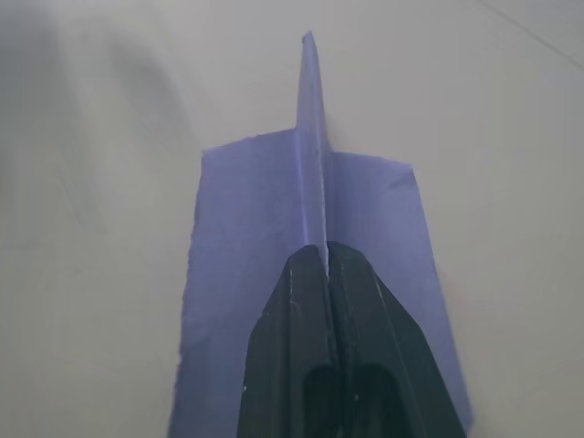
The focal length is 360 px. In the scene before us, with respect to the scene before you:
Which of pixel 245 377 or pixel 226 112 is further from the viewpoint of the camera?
pixel 226 112

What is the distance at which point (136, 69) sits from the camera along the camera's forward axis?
6.83 inches

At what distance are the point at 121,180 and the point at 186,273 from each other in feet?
0.173

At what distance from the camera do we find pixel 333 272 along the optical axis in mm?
75

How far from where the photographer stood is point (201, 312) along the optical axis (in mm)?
95

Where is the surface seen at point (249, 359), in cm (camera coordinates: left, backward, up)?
(0.7, -6.2, -2.4)

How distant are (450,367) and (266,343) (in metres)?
0.050

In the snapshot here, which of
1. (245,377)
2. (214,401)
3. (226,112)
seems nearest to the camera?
(245,377)

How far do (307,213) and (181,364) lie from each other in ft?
0.181

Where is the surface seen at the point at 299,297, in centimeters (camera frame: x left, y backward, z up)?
(-0.1, -6.8, -1.5)

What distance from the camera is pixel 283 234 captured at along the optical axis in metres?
0.110

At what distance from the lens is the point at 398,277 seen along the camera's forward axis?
10.0cm

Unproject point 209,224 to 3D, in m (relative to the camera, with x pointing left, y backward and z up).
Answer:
(0.026, -0.115, -0.002)

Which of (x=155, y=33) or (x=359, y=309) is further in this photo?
(x=155, y=33)

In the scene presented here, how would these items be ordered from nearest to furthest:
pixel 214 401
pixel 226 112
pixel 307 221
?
pixel 214 401
pixel 307 221
pixel 226 112

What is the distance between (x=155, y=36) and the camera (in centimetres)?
18.9

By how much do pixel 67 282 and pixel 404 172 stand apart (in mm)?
117

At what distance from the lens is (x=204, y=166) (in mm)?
134

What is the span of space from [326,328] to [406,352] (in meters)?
0.014

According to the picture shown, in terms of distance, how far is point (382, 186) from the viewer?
122 mm

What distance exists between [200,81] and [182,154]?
0.160 ft

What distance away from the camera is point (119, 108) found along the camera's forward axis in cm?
15.8

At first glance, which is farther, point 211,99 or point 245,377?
point 211,99
